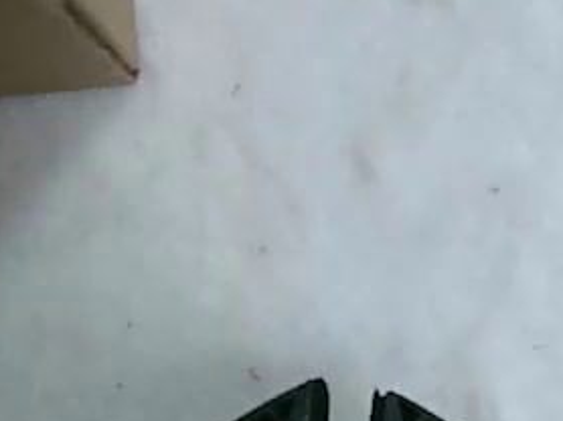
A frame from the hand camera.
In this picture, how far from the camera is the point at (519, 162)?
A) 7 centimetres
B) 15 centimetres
B
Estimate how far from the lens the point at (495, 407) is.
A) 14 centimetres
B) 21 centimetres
A
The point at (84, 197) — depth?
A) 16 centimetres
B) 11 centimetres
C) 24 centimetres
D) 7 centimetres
A
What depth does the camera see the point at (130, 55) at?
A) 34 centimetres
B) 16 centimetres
B
